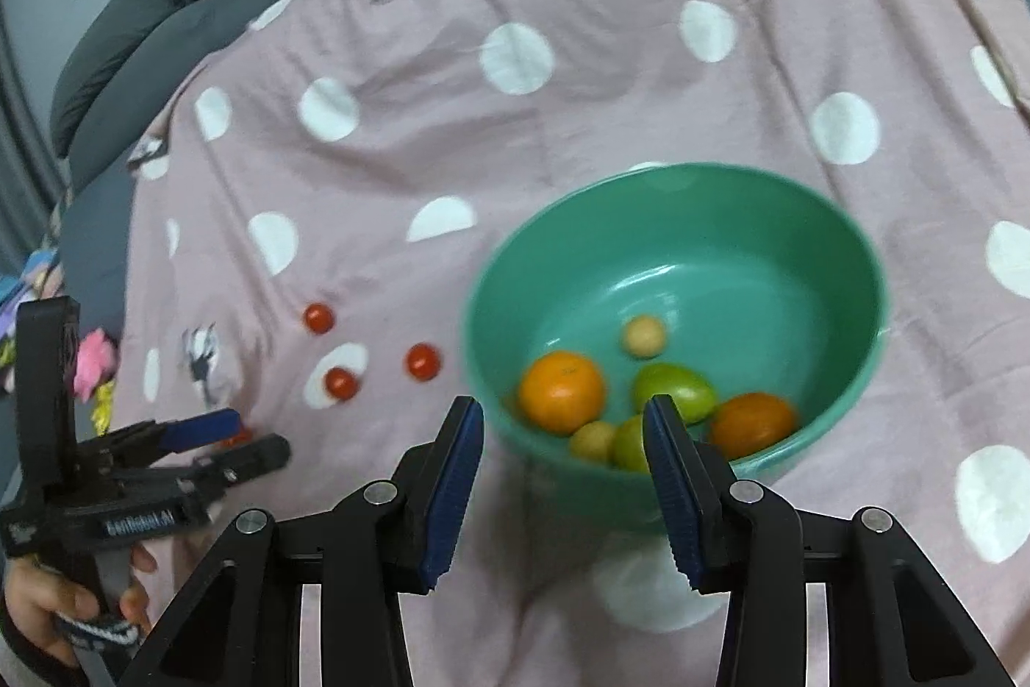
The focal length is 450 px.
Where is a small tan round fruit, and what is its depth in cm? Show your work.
Location: (644, 335)
Endpoints: (622, 337), (667, 337)
Span in pixels = 667 − 622 = 45 px
Actual span ≈ 2.6 cm
Distance = focal length × actual span / span in pixels = 450 × 2.6 / 45 = 26.0 cm
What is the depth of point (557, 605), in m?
0.166
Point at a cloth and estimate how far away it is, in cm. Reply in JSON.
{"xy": [538, 29], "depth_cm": 37.3}
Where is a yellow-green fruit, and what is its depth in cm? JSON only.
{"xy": [591, 444], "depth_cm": 20.2}
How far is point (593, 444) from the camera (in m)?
0.201
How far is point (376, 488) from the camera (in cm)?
7.5
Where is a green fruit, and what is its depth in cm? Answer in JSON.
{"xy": [693, 394], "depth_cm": 21.1}
